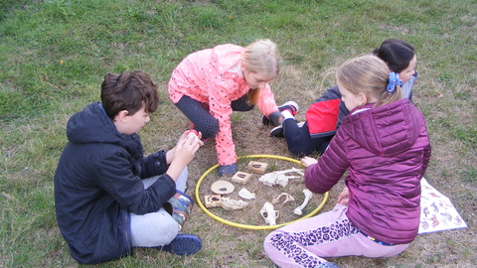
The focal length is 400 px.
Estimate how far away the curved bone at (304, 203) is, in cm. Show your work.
Edges: (308, 190), (297, 215)
Physical size ≈ 24.1 cm
Size in the image = sqrt((308 - 297)^2 + (215 - 190)^2) = 27 px
Depth = focal length * physical size / size in the image = 400 * 24.1 / 27 = 357.0 cm
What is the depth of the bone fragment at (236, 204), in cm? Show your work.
Edges: (221, 202), (248, 205)
Physical size ≈ 23.0 cm
Size in the image = sqrt((248 - 221)^2 + (205 - 202)^2) = 27 px
Depth = focal length * physical size / size in the image = 400 * 23.0 / 27 = 340.7 cm
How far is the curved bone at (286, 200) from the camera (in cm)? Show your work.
Edges: (271, 202), (292, 195)
Physical size ≈ 19.3 cm
Size in the image = sqrt((292 - 271)^2 + (202 - 195)^2) = 22 px
Depth = focal length * physical size / size in the image = 400 * 19.3 / 22 = 350.9 cm
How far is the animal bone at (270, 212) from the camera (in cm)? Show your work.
Edges: (261, 207), (276, 223)
Physical size ≈ 18.6 cm
Size in the image = sqrt((276 - 261)^2 + (223 - 207)^2) = 22 px
Depth = focal length * physical size / size in the image = 400 * 18.6 / 22 = 338.2 cm
